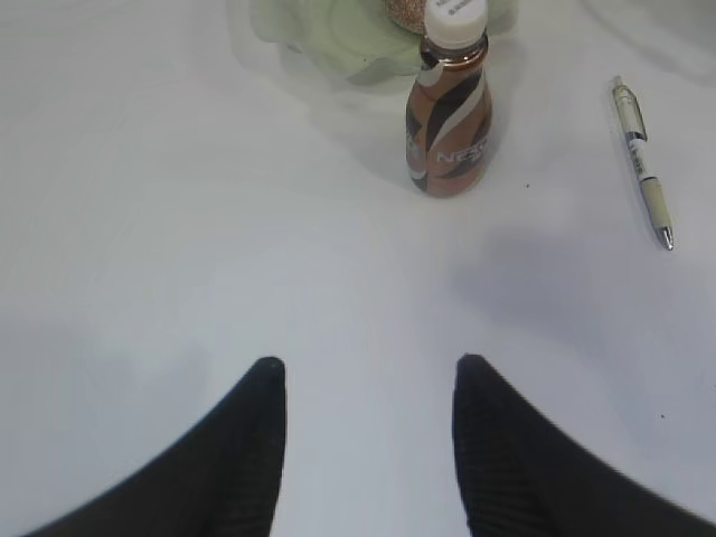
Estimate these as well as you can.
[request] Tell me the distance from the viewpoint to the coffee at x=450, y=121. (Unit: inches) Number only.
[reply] 13.1
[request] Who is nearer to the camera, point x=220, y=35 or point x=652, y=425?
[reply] point x=652, y=425
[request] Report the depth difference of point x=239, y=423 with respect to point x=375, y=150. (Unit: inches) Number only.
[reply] -14.0
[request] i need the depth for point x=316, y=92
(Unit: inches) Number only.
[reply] 18.5
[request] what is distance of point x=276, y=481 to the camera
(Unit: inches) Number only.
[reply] 4.3
